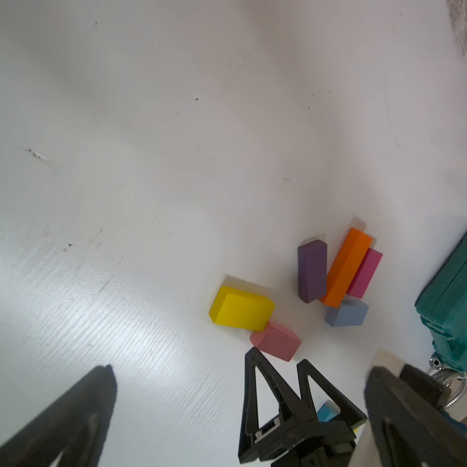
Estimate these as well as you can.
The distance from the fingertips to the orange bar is 23.8 cm.
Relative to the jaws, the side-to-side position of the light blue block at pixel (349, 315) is 13.7 cm right.
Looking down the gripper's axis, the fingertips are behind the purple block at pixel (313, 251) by 16.7 cm.
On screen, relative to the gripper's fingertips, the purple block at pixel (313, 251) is higher.
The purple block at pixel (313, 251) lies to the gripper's right.
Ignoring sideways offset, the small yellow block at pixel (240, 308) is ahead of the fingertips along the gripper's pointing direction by 12.3 cm.
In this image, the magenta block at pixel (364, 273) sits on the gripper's right.
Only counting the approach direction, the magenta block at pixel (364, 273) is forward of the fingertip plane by 19.9 cm.
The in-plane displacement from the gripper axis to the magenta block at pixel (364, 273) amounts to 15.0 cm right and 9.6 cm down.
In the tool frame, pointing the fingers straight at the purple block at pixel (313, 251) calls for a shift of 7.4 cm right and 4.9 cm down.
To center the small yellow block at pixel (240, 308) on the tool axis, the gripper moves 0.1 cm left and 8.0 cm down.
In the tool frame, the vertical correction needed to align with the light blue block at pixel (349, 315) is 14.9 cm down.
